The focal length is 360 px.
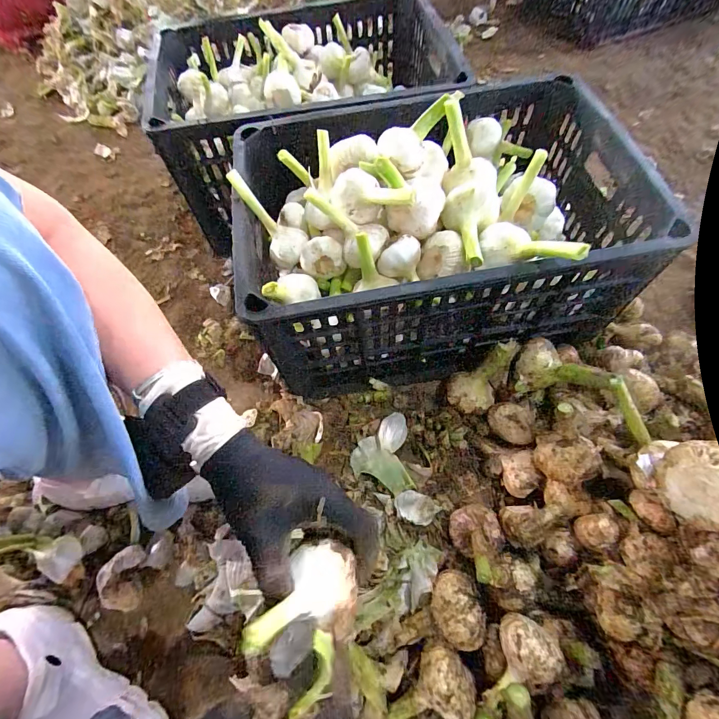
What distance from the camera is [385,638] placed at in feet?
1.21

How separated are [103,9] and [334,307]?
1.21m

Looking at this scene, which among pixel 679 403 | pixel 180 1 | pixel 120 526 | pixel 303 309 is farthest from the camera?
pixel 180 1

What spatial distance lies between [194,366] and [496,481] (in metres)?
0.38

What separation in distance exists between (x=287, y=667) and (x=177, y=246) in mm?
672

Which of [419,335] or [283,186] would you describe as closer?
[419,335]

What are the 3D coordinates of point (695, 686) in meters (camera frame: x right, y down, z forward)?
(0.264, 0.257, 0.284)

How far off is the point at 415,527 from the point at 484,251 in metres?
0.33

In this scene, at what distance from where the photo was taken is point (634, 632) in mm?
312

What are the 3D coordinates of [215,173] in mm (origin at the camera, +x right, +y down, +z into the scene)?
(-215, -278, 542)

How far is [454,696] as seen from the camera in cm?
33.2

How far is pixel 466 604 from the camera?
35.9 centimetres

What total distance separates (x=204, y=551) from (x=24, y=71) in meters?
1.40

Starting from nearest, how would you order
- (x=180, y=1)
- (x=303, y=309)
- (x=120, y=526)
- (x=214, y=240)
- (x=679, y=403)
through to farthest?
(x=303, y=309) → (x=679, y=403) → (x=120, y=526) → (x=214, y=240) → (x=180, y=1)

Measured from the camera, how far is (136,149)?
2.747 feet

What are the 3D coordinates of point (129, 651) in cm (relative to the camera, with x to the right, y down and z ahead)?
(-25.8, 32.8, 40.7)

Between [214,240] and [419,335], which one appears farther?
[214,240]

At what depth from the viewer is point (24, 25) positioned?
959 millimetres

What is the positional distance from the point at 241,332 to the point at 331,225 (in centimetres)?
24.7

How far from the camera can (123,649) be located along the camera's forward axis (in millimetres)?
409

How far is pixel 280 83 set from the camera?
520 mm

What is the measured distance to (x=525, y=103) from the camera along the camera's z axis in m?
0.47
